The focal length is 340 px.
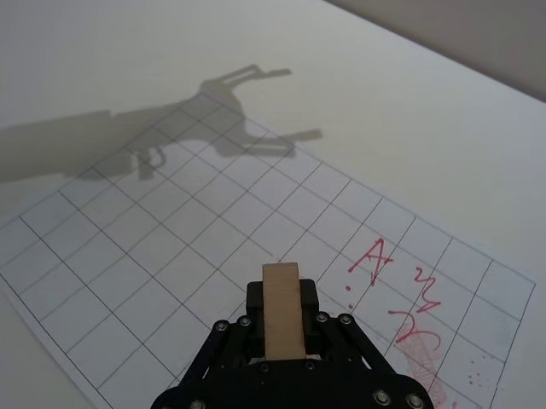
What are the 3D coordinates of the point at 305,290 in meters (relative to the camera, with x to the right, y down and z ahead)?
(0.014, 0.040, 0.153)

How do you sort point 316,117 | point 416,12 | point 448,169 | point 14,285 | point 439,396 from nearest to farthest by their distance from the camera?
point 439,396 < point 14,285 < point 448,169 < point 316,117 < point 416,12

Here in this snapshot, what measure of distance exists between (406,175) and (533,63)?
6.94 inches

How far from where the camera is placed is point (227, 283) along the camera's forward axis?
19.7 cm

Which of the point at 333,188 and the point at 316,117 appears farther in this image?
the point at 316,117

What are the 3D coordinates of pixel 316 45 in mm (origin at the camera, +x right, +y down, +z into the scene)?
(39, -150, 315)

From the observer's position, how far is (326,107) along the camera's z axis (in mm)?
273

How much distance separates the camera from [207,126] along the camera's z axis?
0.859 feet

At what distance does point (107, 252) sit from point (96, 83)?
0.17 m

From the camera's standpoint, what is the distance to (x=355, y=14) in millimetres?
354

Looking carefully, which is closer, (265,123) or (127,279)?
(127,279)

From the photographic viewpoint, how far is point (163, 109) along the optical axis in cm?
27.2

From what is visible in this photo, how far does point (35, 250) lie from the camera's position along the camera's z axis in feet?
0.69

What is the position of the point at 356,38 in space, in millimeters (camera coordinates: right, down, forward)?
(79, -161, 324)

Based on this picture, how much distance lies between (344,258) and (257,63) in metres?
0.20

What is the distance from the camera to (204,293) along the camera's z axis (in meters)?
0.19

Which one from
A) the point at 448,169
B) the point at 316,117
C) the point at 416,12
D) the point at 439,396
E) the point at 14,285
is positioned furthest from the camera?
the point at 416,12

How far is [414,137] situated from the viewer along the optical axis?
10.17 inches

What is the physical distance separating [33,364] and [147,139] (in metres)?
0.16

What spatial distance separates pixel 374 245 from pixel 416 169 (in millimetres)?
73

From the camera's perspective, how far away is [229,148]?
0.823ft

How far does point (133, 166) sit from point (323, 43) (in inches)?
8.25

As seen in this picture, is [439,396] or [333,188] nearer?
[439,396]
